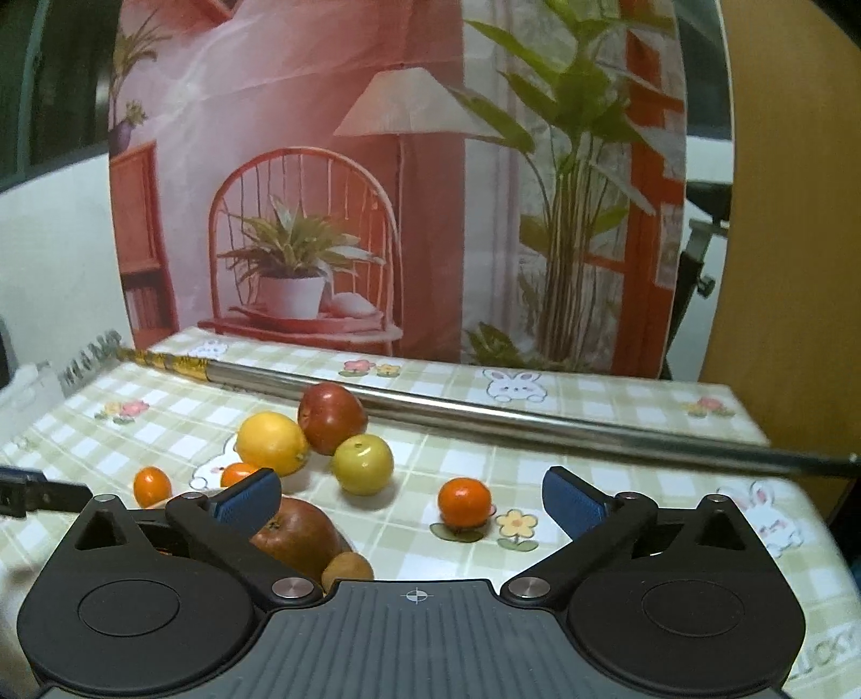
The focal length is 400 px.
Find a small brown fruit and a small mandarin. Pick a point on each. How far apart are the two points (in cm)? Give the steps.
Small brown fruit: pixel (346, 569), depth ≈ 18.8 cm
Small mandarin: pixel (464, 503), depth ≈ 26.4 cm
Offset in the image plane ≈ 7.0 cm
Depth offset = 26.4 − 18.8 = 7.6 cm
Straight-line distance = √(offset in the image plane² + depth offset²) = √(7.0² + 7.6²) = 10.3 cm
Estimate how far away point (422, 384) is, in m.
0.480
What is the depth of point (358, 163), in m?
0.615
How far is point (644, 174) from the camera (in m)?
0.526
